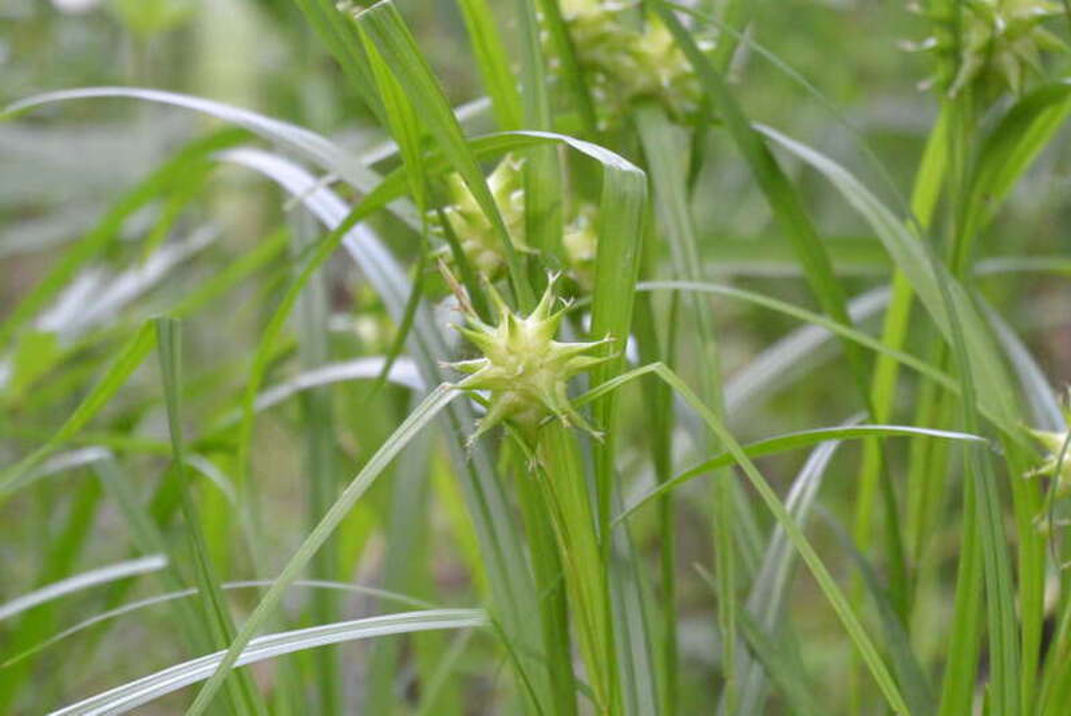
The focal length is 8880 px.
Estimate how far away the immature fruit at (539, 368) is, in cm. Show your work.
Edge pixels: (558, 273), (559, 423)
Physical span ≈ 3.0 cm
Span in pixels = √((559 − 558)² + (423 − 273)²) = 150 px
Distance = focal length × physical span / span in pixels = 8880 × 3.0 / 150 = 177.6 cm
